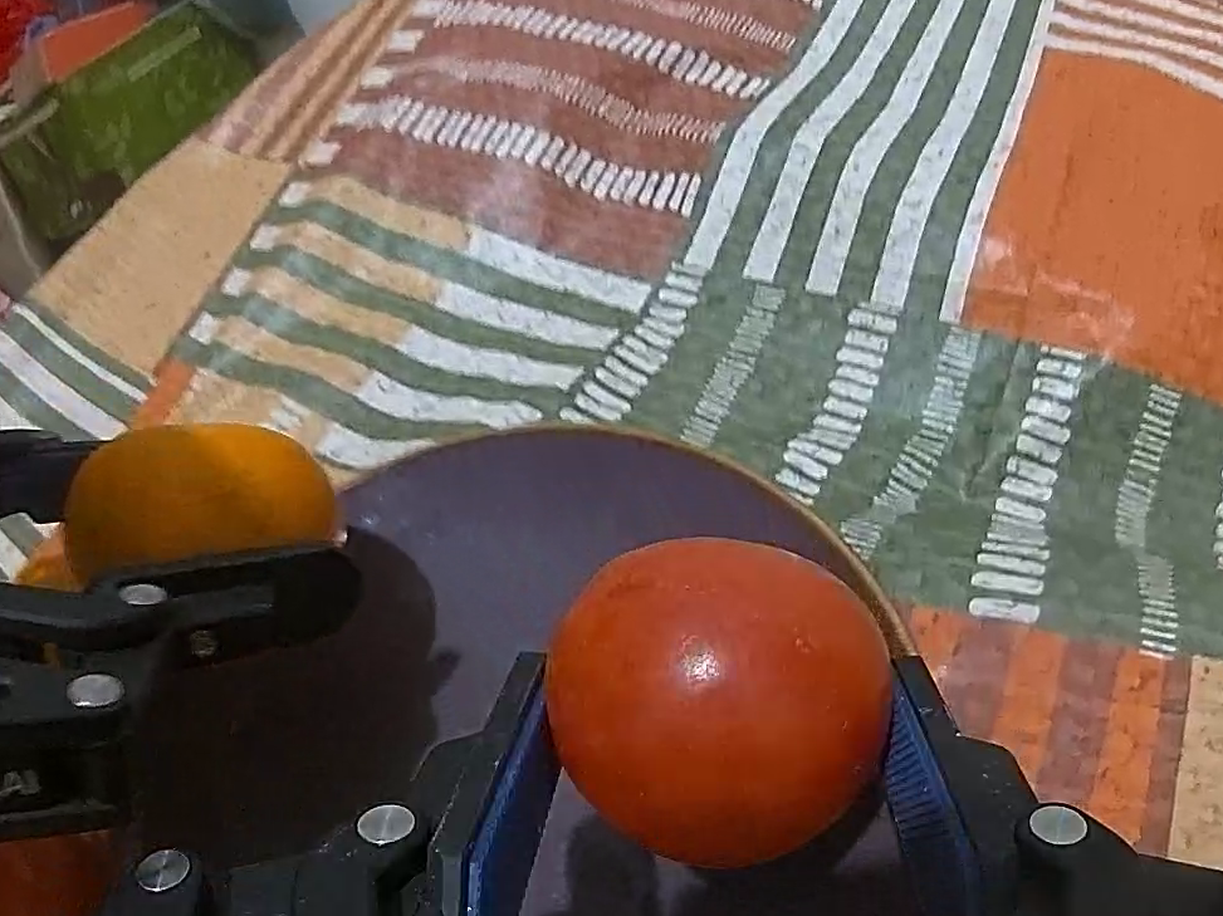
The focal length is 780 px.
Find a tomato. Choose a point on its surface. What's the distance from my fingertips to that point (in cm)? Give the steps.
Where the fingertips would meet: pixel (722, 703), depth ≈ 12.9 cm
Tomato: pixel (719, 679), depth ≈ 9.1 cm
Forward = object depth − fingertip depth = 9.1 − 12.9 = -3.8 cm
Right of the fingertips ≈ -0.1 cm
Down from the fingertips ≈ -1.4 cm
Straight-line distance = √(forward² + right² + down²) = √((-3.8)² + (-0.1)² + (-1.4)²) = 4.1 cm
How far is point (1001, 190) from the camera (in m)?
0.247
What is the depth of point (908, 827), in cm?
9.2
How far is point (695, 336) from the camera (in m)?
0.263
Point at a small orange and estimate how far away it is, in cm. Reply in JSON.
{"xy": [195, 486], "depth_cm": 12.7}
